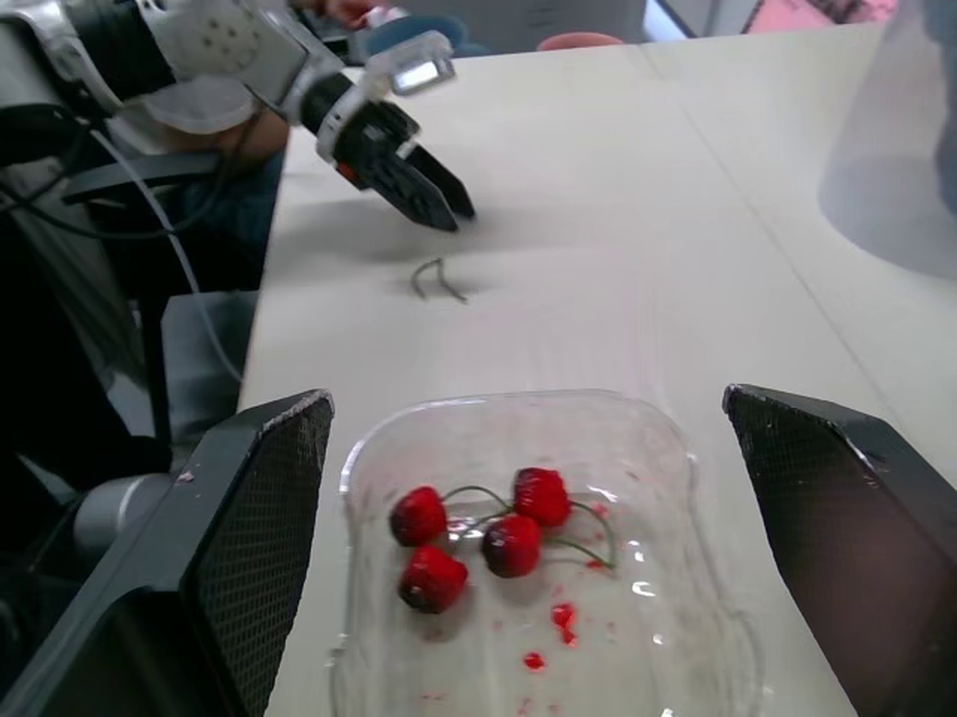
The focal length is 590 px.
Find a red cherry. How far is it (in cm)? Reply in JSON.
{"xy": [434, 578], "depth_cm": 26.8}
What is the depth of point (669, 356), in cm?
37.8
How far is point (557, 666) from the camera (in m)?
0.26
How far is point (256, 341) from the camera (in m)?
0.41
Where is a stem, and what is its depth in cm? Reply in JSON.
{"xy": [464, 489], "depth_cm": 32.1}
